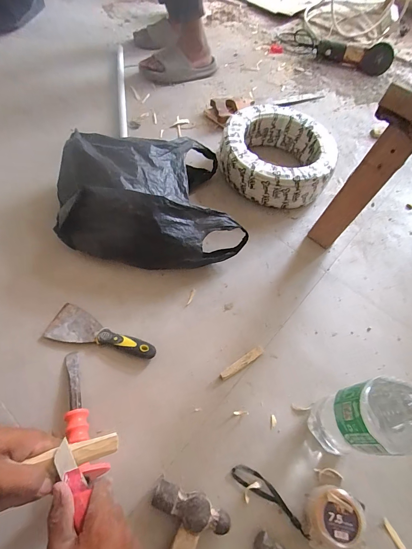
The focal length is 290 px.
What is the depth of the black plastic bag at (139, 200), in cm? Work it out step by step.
Edge pixels: (54, 230), (246, 230)
Actual size across the line of sight ≈ 41.6 cm
Apparent size = 246 - 54 = 192 px
Distance from the camera = focal length * actual size / apparent size = 290 * 41.6 / 192 = 62.8 cm
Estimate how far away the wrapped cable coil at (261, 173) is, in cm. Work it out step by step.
Edge pixels: (216, 153), (338, 153)
Actual size across the line of sight ≈ 31.1 cm
Apparent size = 338 - 216 = 122 px
Distance from the camera = focal length * actual size / apparent size = 290 * 31.1 / 122 = 73.9 cm
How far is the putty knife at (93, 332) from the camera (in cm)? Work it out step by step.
Edge pixels: (47, 327), (156, 349)
Actual size across the line of sight ≈ 20.2 cm
Apparent size = sqrt((156 - 47)^2 + (349 - 327)^2) = 111 px
Distance from the camera = focal length * actual size / apparent size = 290 * 20.2 / 111 = 52.8 cm
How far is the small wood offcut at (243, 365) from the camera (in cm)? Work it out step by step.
Edge pixels: (219, 379), (262, 348)
Actual size across the line of sight ≈ 9.2 cm
Apparent size = sqrt((262 - 219)^2 + (379 - 348)^2) = 53 px
Distance from the camera = focal length * actual size / apparent size = 290 * 9.2 / 53 = 50.3 cm
